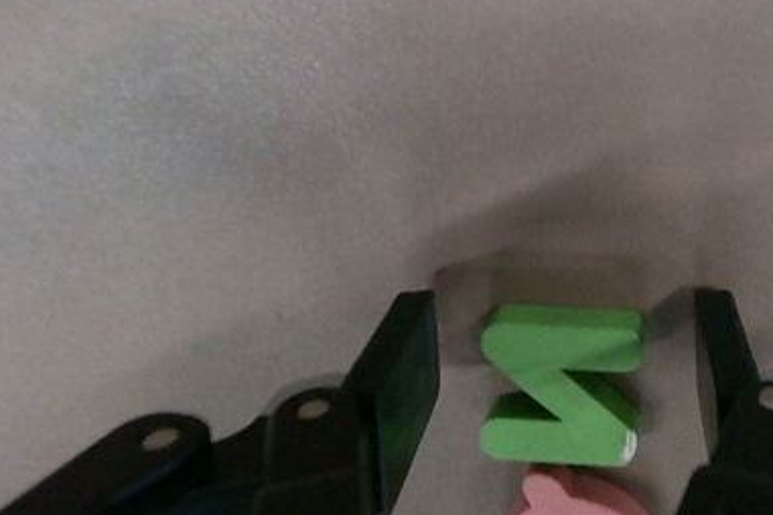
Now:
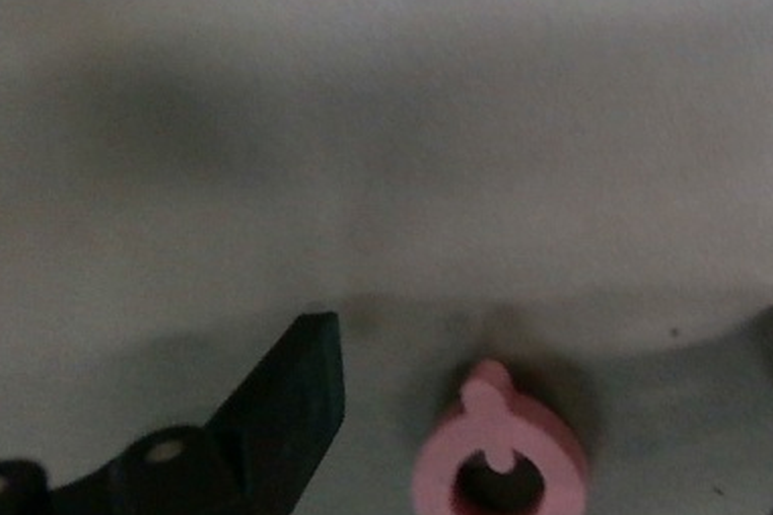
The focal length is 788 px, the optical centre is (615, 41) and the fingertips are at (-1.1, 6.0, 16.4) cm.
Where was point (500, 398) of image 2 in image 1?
[559, 487]
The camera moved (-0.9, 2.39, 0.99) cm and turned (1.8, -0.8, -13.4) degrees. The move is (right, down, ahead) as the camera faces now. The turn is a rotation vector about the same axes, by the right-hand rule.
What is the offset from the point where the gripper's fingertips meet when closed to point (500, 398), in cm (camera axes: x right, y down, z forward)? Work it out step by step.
In image 1: (559, 487)
Lens distortion: small
Without the rotation = (559, 487) rotated by (-1.8, 0.8, 13.4) degrees = (463, 495)
Disparity in y = 495 - 398 = 97 px
Pixels from centre = 495 - 41 = 454 px
Depth = (focal length · move down - pixels from centre · move ahead) / disparity = (788 · 2.39 - 454 · 0.99) / 97 = (1883.32 - 449.46) / 97 = 1433.86 / 97 = 14.8 cm
Right of the camera = (x - centre x) · depth / focal length = (500 - 615) · 14.8 / 788 = -2.2 cm
Down from the camera = (y - centre y) · depth / focal length = (398 - 41) · 14.8 / 788 = 6.7 cm
From the fingertips = (right, down, depth) - fingertips = (-2.2, 6.7, 14.8) - (-1.1, 6.0, 16.4) = (-1.1, 0.7, -1.6) cm
Between the fingers? yes
